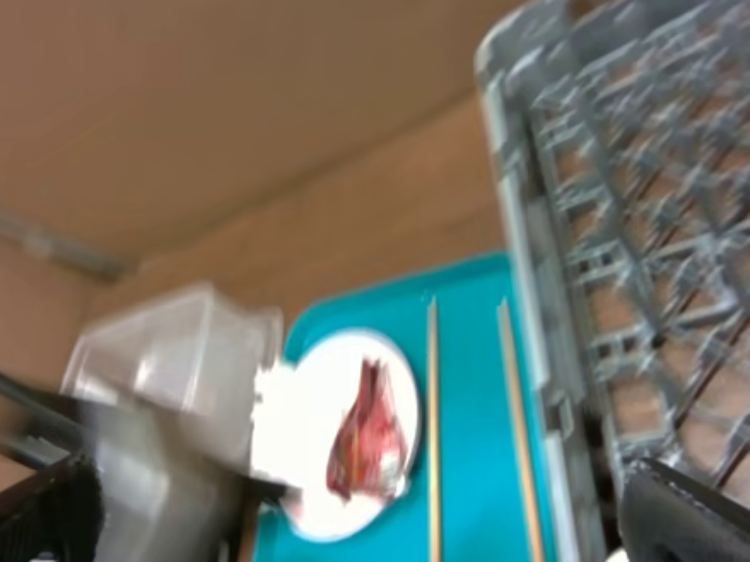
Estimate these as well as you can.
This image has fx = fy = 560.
the teal tray @ column 376, row 561 position wrt fingertips - right: 1cm; down: 32cm; forward: 24cm
end effector tip to the small white plate @ column 327, row 518 distance - 43cm
